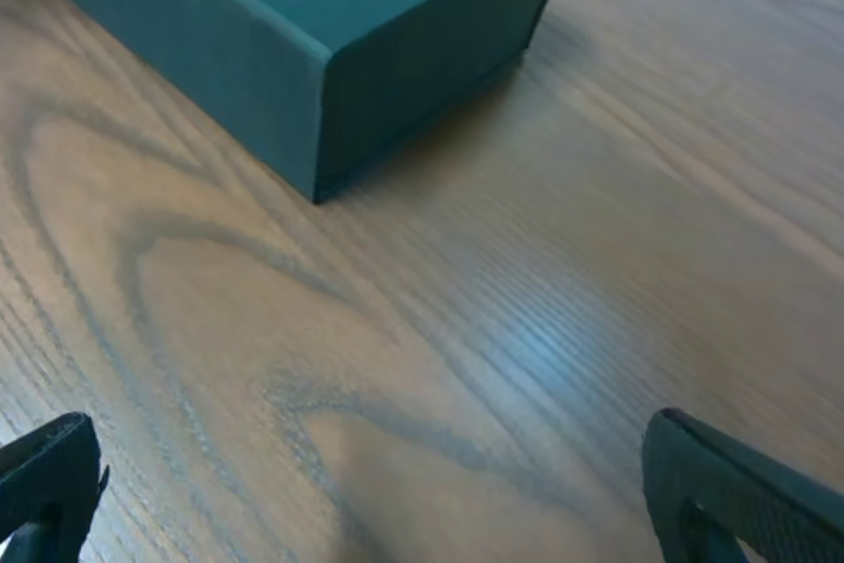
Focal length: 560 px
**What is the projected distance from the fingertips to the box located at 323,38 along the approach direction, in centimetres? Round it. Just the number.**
13

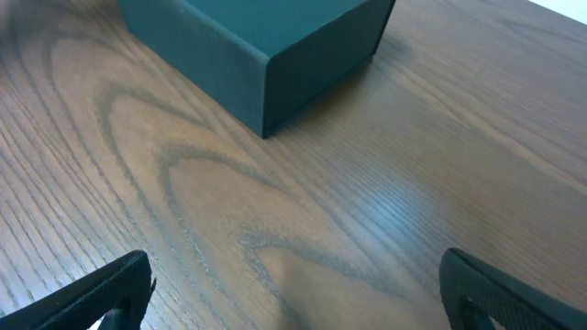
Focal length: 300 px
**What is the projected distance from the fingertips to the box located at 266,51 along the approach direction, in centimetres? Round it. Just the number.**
13

